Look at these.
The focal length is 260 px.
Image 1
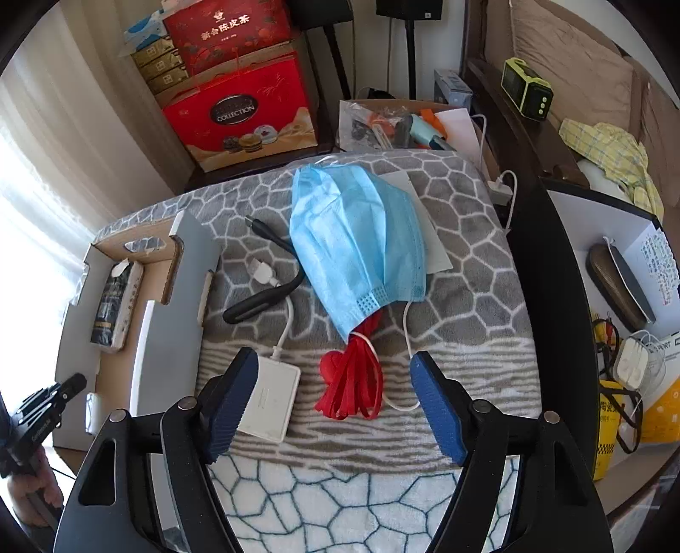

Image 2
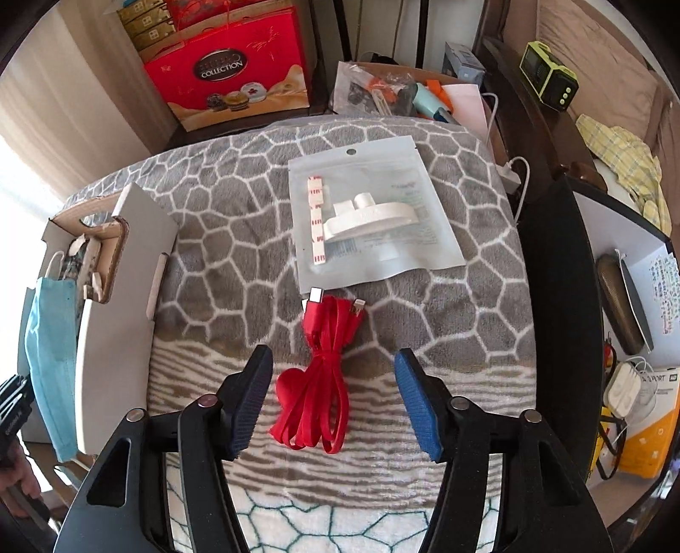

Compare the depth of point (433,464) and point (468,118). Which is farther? Point (468,118)
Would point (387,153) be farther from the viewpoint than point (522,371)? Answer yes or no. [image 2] Yes
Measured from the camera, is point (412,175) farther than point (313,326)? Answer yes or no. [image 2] Yes
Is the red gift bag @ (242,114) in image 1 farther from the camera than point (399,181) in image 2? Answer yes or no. Yes
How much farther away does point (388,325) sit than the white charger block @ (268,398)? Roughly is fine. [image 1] 1 inch
